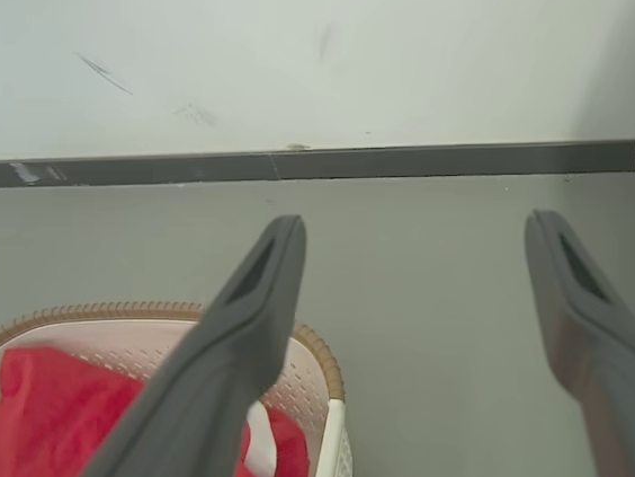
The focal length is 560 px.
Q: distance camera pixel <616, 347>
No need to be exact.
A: Around 3 inches
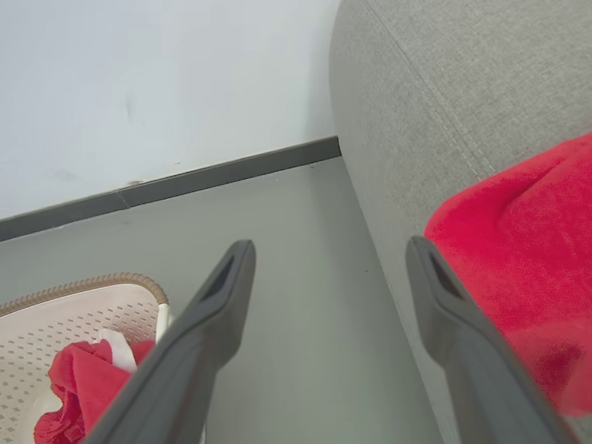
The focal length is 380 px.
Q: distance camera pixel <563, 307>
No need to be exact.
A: Around 6 inches
